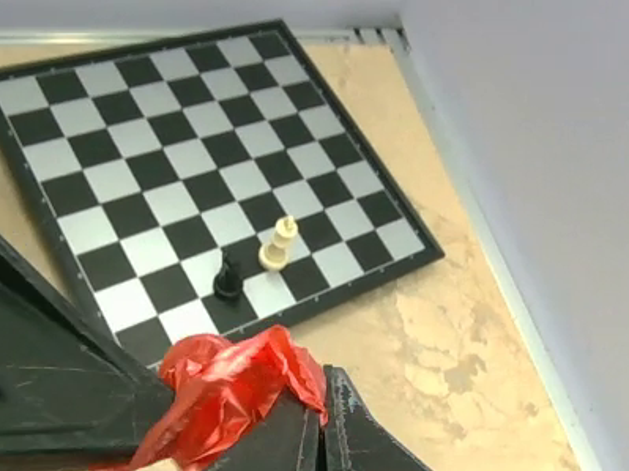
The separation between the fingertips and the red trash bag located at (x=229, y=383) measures 29 millimetres.
